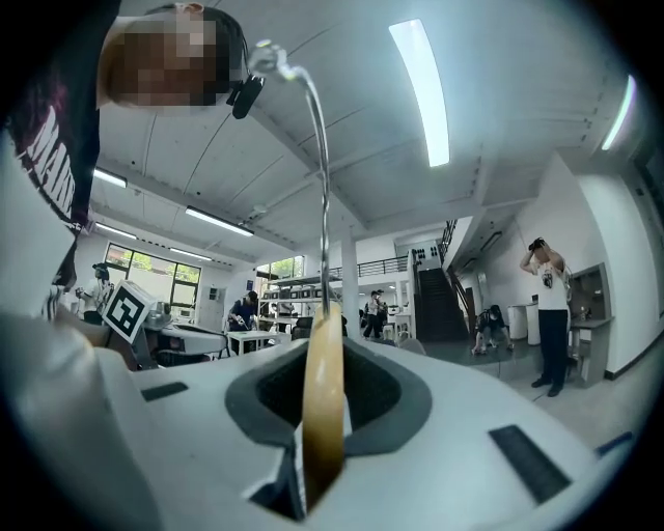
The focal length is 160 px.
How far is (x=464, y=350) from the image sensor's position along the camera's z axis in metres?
2.172

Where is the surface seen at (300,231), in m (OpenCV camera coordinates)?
(-0.659, -0.660, 3.267)

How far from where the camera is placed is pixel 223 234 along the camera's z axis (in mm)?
3201

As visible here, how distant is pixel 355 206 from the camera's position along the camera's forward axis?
2456mm

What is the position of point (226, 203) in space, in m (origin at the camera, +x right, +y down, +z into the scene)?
(-1.726, -0.973, 2.212)

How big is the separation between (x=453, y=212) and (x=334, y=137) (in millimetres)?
2161

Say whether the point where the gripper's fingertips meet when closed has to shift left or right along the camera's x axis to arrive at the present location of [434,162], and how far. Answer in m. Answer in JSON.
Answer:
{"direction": "right", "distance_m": 0.933}

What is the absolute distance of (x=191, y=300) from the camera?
14.356ft

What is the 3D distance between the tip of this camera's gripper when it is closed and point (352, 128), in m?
1.753

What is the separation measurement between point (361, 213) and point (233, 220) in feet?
7.705

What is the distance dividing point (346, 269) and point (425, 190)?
1.890 meters

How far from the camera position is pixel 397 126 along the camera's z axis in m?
1.144

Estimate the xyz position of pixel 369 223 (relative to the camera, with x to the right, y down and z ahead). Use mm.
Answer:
(738, -747, 2881)

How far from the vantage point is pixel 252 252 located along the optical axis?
4321 millimetres

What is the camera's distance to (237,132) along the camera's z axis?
44.97 inches

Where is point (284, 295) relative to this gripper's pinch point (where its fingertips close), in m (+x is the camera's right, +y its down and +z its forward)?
(-0.960, 0.626, 3.038)

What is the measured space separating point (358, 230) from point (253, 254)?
3325mm

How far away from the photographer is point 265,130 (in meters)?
1.045

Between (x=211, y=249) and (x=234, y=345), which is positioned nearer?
(x=234, y=345)

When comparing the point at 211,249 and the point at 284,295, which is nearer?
the point at 284,295

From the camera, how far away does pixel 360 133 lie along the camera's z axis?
1266mm

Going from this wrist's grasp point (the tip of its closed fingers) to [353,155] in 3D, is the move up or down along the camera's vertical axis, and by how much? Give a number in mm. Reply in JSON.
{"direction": "up", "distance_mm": 1075}

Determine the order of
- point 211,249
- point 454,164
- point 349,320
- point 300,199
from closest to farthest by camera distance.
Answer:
1. point 454,164
2. point 300,199
3. point 349,320
4. point 211,249

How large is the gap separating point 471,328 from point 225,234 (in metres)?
6.198

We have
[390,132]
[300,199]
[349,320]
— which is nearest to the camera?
[390,132]

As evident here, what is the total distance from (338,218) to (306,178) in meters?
1.269

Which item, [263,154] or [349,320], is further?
[349,320]
